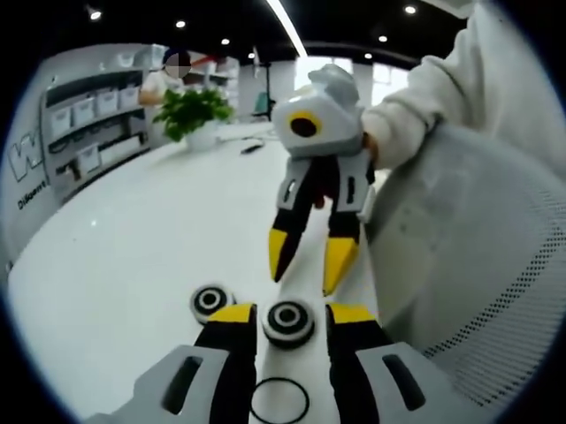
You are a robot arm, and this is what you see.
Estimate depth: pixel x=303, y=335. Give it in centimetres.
about 12.3 centimetres
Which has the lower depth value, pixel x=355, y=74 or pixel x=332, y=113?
pixel x=332, y=113
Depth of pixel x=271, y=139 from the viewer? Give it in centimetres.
about 84.9 centimetres
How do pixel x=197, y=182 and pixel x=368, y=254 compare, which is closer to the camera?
pixel x=368, y=254
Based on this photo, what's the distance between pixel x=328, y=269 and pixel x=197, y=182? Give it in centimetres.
about 39.6 centimetres
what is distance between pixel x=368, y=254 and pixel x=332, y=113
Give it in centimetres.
about 16.7 centimetres
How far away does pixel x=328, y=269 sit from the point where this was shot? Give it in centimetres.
about 14.0 centimetres
